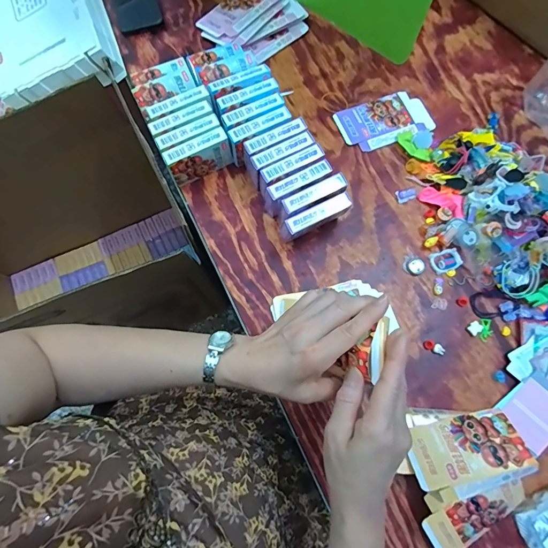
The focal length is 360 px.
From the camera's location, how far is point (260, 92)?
0.516 metres

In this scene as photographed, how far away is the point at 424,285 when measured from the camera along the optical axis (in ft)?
1.672

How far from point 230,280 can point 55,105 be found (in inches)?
16.05

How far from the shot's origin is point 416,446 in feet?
1.380

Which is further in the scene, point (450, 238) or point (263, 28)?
point (263, 28)

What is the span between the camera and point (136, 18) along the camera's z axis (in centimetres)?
63.0

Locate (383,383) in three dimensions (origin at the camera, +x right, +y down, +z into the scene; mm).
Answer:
(89, 90, 292)

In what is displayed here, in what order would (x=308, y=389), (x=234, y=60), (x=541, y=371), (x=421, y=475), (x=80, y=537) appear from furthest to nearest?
1. (x=234, y=60)
2. (x=541, y=371)
3. (x=421, y=475)
4. (x=308, y=389)
5. (x=80, y=537)

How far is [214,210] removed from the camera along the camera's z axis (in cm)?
53.9

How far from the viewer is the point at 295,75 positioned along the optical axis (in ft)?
1.986

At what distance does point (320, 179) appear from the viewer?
48.0cm

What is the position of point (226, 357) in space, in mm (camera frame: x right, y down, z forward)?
(-44, 79, 335)

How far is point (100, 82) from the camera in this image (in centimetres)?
58.8

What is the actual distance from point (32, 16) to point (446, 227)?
758mm

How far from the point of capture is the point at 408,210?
0.542 m

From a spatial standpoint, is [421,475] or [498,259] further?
[498,259]

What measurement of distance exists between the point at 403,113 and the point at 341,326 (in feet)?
1.423

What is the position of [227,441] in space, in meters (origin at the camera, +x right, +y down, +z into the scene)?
(-0.053, 0.192, 0.410)

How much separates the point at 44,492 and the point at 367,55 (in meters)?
0.715

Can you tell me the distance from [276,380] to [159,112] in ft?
1.346

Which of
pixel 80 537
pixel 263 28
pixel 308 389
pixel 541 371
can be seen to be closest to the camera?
pixel 80 537

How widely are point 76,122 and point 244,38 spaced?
12.82 inches

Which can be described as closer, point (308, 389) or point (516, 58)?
point (308, 389)
